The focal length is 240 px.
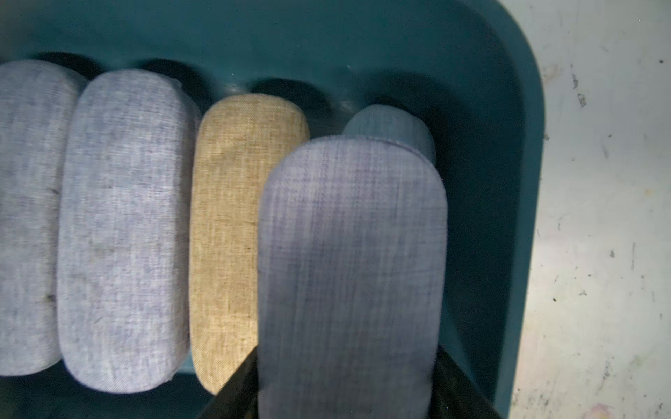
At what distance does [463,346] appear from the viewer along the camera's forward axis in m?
0.112

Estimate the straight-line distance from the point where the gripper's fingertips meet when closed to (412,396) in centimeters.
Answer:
3.2

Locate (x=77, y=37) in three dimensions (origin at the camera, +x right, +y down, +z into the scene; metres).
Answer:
(-0.139, -0.089, 0.126)

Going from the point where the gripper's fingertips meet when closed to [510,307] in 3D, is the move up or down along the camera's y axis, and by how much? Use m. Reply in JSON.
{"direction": "up", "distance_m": 0.018}

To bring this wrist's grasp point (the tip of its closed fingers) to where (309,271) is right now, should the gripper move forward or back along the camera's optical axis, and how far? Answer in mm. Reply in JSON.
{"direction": "back", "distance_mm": 26}

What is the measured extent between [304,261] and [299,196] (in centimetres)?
1.8

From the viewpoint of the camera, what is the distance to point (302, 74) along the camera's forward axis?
0.452 feet

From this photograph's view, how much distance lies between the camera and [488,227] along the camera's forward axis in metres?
0.104

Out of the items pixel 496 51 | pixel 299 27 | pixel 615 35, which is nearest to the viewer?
pixel 496 51

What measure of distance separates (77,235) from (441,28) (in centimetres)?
19.2

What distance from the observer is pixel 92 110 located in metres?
0.122

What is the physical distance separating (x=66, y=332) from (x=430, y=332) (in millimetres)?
175

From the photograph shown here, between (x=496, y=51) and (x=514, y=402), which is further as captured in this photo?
(x=514, y=402)

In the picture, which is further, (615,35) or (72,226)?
(615,35)

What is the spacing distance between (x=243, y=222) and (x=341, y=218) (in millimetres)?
68

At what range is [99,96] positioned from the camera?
12.2 centimetres

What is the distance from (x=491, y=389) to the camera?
3.69 inches

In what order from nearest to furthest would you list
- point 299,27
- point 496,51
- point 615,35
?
point 496,51
point 299,27
point 615,35

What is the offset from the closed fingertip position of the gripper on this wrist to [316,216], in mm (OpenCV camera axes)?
(-6, -50, -27)

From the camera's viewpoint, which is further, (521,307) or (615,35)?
(615,35)

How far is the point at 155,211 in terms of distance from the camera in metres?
0.118

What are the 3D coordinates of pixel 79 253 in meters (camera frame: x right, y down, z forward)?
(-0.130, 0.018, 0.119)

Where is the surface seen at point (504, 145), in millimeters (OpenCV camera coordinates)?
(69, -27, 97)

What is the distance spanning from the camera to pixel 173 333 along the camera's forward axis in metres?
0.124

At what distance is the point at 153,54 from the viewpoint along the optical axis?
0.133 metres

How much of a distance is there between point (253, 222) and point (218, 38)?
0.089 m

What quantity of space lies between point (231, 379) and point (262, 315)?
0.070ft
